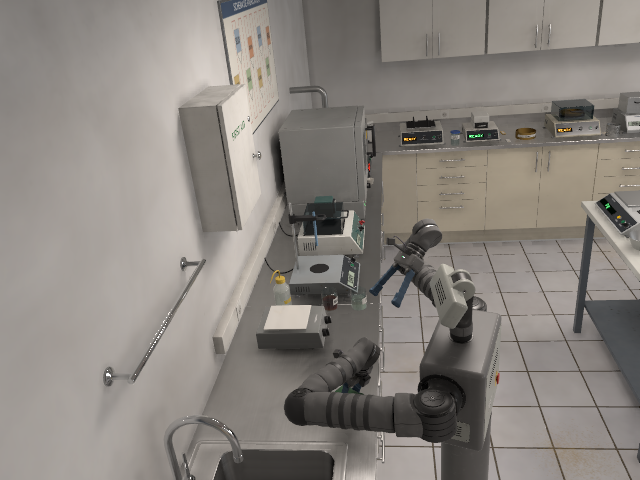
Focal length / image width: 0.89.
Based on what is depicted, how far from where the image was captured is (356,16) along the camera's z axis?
15.537ft

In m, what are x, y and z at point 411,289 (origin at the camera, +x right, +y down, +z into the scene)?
(0.702, 0.380, 4.368)

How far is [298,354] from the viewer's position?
2.29 meters

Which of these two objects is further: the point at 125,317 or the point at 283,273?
the point at 283,273

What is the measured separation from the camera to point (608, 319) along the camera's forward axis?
3428 mm

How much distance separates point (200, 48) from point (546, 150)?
322.9 cm

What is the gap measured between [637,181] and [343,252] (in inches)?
113.36

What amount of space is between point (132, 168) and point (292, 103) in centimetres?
268.2

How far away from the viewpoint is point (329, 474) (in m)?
1.84

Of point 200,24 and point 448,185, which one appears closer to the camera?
point 200,24

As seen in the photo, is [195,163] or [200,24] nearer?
[195,163]

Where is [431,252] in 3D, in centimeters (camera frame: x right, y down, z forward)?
(95.5, 10.7, 487.9)

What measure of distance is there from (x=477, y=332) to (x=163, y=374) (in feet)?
3.08

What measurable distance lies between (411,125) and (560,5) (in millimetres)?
1393

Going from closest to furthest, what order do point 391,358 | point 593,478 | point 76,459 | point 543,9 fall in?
point 76,459 < point 593,478 < point 391,358 < point 543,9

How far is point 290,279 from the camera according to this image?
270.5 centimetres

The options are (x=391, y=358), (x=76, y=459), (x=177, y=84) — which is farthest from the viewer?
(x=391, y=358)

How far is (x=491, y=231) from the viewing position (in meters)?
4.91

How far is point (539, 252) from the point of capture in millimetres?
4707

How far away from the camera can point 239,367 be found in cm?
224.9

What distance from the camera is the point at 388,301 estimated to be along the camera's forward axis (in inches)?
167.14

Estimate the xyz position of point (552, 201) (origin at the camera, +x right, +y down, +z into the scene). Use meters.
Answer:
(1.903, -0.315, 4.662)

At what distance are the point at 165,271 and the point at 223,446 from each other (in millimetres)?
617
